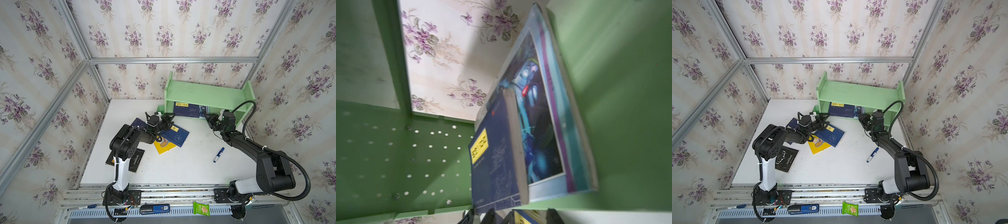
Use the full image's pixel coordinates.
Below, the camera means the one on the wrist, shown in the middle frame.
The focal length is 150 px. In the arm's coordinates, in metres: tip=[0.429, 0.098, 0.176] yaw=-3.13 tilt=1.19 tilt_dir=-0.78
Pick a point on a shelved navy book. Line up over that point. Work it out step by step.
Shelved navy book: pixel (494, 165)
Where the gripper would land: (564, 208)
Error right in the image ≈ -0.105 m
Error up in the image ≈ 0.034 m
Image right, in the arm's axes = (cos(yaw), sin(yaw)) = (cos(-3.13), sin(-3.13)) = (-1.000, -0.012)
Image up, in the arm's axes = (-sin(yaw), cos(yaw)) = (0.012, -1.000)
Move = error right × image right + error up × image up = -0.105 × (-1.000, -0.012) + 0.034 × (0.012, -1.000) = (0.105, -0.033) m
Goal = tip + move = (0.429, 0.098) + (0.105, -0.033) = (0.534, 0.065) m
Distance to move = √(0.105² + (-0.033)²) = 0.110 m
Lined up before moving (within 0.02 m)? 0.110 ≥ 0.02, so no
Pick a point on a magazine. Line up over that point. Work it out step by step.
Magazine: pixel (545, 128)
Where the gripper would land: (564, 208)
Error right in the image ≈ -0.009 m
Error up in the image ≈ 0.061 m
Image right, in the arm's axes = (cos(yaw), sin(yaw)) = (cos(-3.13), sin(-3.13)) = (-1.000, -0.012)
Image up, in the arm's axes = (-sin(yaw), cos(yaw)) = (0.012, -1.000)
Move = error right × image right + error up × image up = -0.009 × (-1.000, -0.012) + 0.061 × (0.012, -1.000) = (0.010, -0.061) m
Goal = tip + move = (0.429, 0.098) + (0.010, -0.061) = (0.439, 0.037) m
Distance to move = √(0.010² + (-0.061)²) = 0.062 m
Lined up before moving (within 0.02 m)? 0.062 ≥ 0.02, so no
